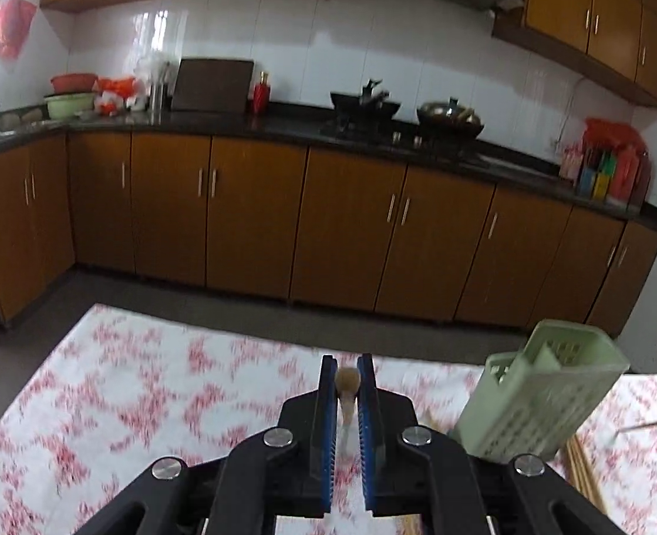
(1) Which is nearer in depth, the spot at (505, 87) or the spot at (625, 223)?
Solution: spot at (625, 223)
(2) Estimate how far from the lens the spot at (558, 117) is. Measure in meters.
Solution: 1.68
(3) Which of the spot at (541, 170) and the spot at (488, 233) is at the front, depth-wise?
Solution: spot at (488, 233)
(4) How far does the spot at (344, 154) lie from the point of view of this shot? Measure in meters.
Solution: 1.31
